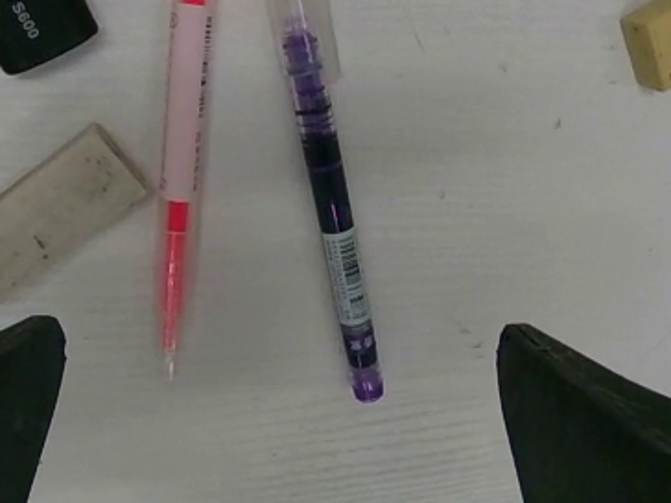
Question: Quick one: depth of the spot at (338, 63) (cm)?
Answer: 18.6 centimetres

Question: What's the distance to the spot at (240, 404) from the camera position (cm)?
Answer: 21.7 centimetres

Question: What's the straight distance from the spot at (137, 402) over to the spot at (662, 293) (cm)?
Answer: 17.4 centimetres

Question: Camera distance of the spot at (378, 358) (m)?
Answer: 0.224 metres

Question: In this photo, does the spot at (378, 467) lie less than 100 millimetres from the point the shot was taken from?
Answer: nope

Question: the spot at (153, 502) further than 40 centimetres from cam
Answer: nope

